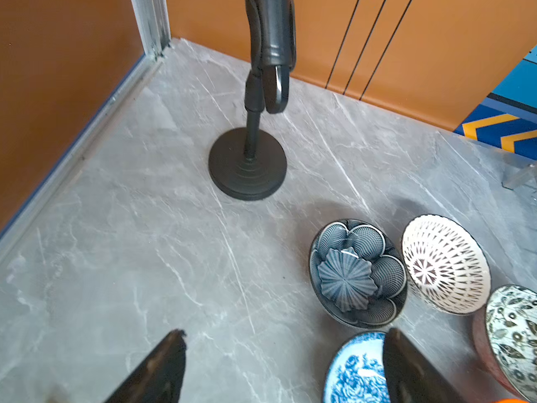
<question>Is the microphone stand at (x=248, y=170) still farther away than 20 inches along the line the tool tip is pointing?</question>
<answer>no</answer>
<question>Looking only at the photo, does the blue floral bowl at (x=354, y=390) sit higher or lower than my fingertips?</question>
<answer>In the photo, the blue floral bowl at (x=354, y=390) appears lower than the fingertips.</answer>
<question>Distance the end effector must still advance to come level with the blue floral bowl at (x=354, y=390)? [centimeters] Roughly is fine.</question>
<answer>11 centimeters.</answer>
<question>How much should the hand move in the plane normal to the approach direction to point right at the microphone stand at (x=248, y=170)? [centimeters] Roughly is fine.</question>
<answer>You'd move 5 centimeters left and 7 centimeters down.</answer>
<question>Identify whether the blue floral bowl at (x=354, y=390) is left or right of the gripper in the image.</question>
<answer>I'm going with right.</answer>
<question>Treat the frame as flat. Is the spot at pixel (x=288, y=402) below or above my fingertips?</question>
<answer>The spot at pixel (x=288, y=402) appears below the fingertips in the frame.</answer>
